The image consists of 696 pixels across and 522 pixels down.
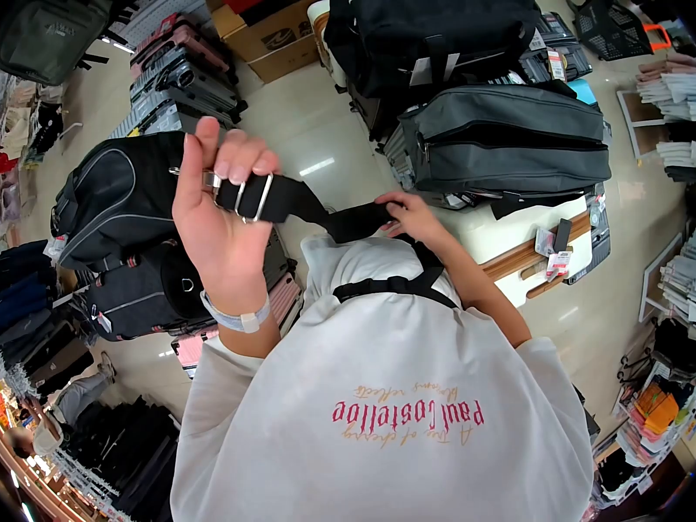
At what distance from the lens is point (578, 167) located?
35.4cm

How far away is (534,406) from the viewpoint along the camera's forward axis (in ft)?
0.588

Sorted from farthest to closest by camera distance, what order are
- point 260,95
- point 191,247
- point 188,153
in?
point 260,95
point 191,247
point 188,153

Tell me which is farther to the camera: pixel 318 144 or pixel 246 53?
pixel 318 144

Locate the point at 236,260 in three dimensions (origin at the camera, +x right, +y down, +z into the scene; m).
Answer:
(-0.088, 0.000, 0.199)

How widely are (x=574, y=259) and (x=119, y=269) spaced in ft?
4.226

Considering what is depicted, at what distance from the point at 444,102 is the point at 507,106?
11.8 centimetres

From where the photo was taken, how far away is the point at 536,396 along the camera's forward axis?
0.613ft

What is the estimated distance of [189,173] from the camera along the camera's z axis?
6.08 inches

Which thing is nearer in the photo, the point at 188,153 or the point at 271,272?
the point at 188,153

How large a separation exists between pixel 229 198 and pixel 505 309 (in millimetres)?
391

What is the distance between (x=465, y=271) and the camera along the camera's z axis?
400mm

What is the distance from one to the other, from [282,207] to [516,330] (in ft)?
1.179

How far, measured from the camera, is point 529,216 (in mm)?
568

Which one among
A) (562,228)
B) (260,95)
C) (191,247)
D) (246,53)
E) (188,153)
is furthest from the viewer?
(260,95)

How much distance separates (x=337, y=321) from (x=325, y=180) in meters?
1.113

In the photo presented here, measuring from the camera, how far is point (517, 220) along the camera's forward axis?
1.880ft

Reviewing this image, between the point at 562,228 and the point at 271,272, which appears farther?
the point at 271,272

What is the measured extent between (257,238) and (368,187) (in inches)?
45.35

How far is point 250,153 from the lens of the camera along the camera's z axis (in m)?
0.171

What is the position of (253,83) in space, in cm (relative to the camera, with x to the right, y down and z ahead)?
(-48.6, -91.9, 110.3)

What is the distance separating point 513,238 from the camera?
22.82 inches

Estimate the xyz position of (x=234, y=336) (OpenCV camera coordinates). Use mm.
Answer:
(-131, 89, 285)
